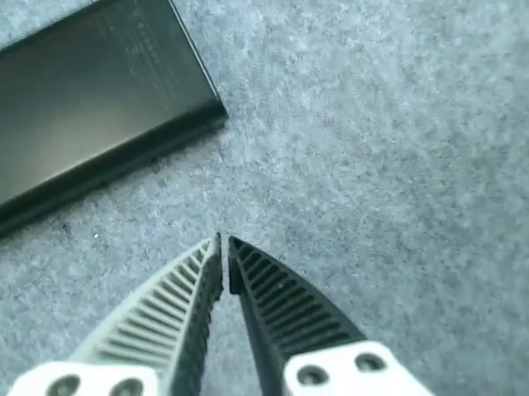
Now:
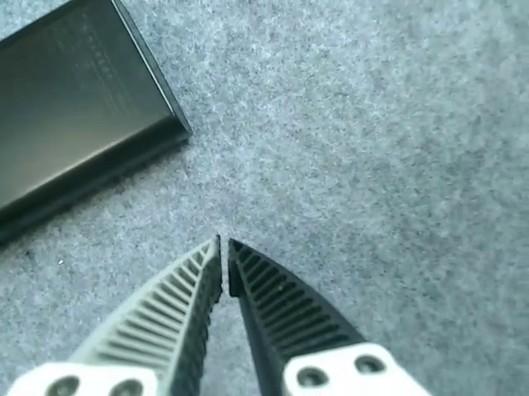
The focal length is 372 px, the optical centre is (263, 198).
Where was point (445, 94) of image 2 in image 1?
[474, 91]
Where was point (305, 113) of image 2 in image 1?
[338, 102]
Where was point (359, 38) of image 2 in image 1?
[394, 35]
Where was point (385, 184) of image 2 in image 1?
[412, 174]
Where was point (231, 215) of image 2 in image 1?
[262, 198]
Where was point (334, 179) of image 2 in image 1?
[363, 167]
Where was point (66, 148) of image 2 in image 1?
[113, 125]
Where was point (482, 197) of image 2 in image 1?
[504, 191]
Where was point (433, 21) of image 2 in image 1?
[466, 21]
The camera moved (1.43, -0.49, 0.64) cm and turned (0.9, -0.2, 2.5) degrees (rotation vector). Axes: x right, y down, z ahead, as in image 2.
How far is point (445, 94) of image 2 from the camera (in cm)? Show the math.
Match in image 1: (474, 91)
Lens distortion: small
With the camera's turn undone = (474, 91) rotated by (-0.9, 0.2, -2.5) degrees = (470, 88)
Disparity in x = 470 - 445 = 25 px
Pixels from centre = 470 - 263 = 207 px
Depth = (focal length × move right - pixels from centre × move ahead) / disparity = (372 × 1.43 - 207 × 0.64) / 25 = (531.96 - 132.48) / 25 = 399.48 / 25 = 16.0 cm
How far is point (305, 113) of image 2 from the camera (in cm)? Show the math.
Match in image 1: (338, 102)
Lens distortion: small
With the camera's turn undone = (338, 102) rotated by (-0.9, 0.2, -2.5) degrees = (335, 105)
Disparity in x = 335 - 305 = 30 px
Pixels from centre = 335 - 263 = 72 px
Depth = (focal length × move right - pixels from centre × move ahead) / disparity = (372 × 1.43 - 72 × 0.64) / 30 = (531.96 - 46.08) / 30 = 485.88 / 30 = 16.2 cm
